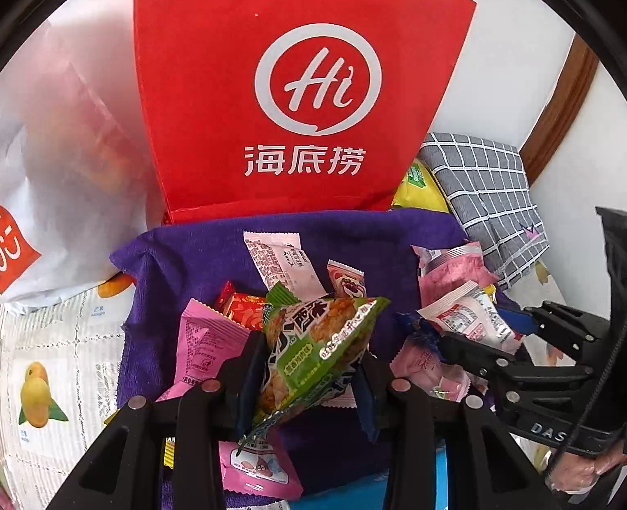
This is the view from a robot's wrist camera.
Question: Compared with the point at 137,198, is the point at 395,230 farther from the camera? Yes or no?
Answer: Yes

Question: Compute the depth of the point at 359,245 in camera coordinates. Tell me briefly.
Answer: Approximately 25.0 cm.

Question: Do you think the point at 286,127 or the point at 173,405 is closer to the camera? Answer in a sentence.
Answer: The point at 173,405 is closer.

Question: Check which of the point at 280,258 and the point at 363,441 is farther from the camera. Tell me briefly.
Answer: The point at 280,258, I'd say.

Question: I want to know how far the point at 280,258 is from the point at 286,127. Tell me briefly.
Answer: Roughly 10.0 cm in a straight line.

